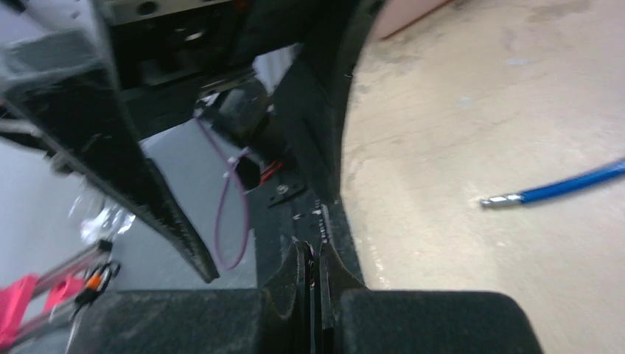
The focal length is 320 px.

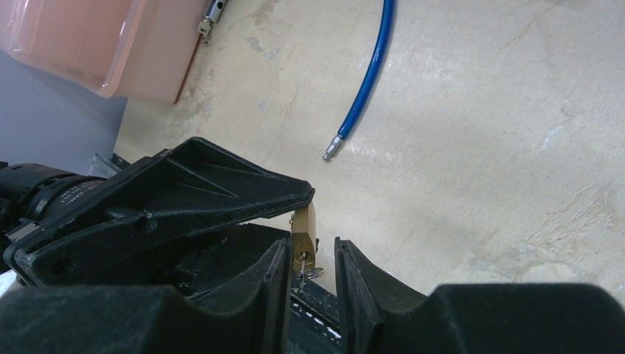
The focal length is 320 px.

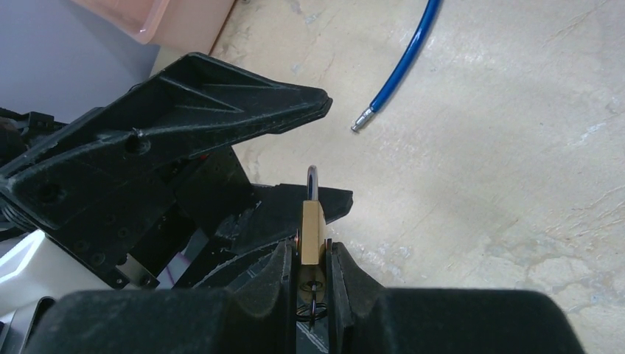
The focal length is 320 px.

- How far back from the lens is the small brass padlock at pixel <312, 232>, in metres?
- 0.127 meters
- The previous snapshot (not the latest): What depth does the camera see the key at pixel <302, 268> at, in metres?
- 0.164 meters
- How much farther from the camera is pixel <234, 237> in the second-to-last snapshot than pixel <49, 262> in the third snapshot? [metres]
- 0.070 meters
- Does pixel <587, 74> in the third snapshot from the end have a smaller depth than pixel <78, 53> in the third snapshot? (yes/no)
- yes
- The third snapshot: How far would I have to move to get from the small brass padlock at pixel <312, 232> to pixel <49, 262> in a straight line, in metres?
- 0.115 meters
